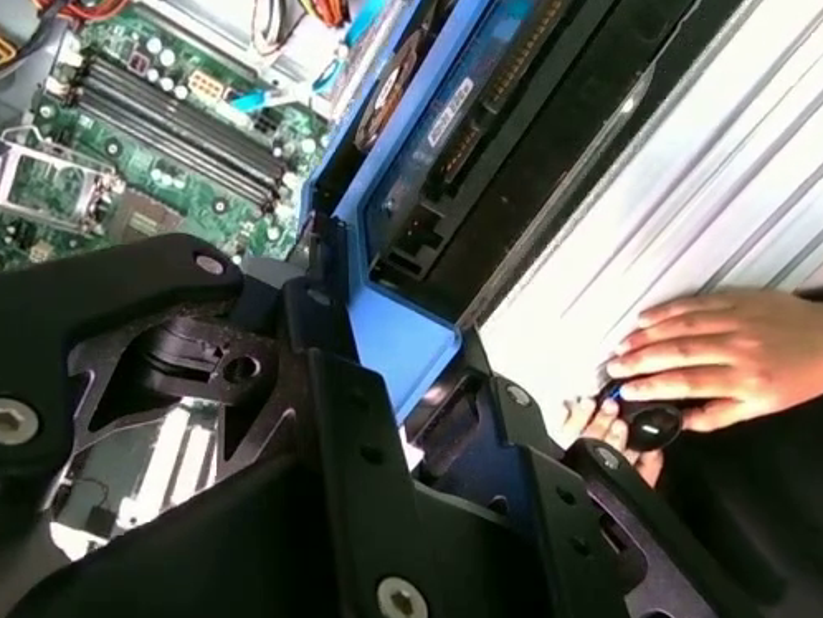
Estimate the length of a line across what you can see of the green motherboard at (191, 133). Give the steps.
Actual size ~ 18.3 cm
Edges: (27, 142), (325, 126)
Size in the image = sqrt((325 - 27)**2 + (142 - 126)**2) = 298 px
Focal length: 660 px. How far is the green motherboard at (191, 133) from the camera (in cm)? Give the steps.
Distance = focal length * actual size / size in the image = 660 * 18.3 / 298 = 40.5 cm
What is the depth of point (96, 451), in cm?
40.9
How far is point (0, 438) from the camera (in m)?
0.064
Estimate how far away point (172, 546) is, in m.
0.066
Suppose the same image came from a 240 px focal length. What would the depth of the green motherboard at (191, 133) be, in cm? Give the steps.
Distance = focal length * actual size / size in the image = 240 * 18.3 / 298 = 14.7 cm
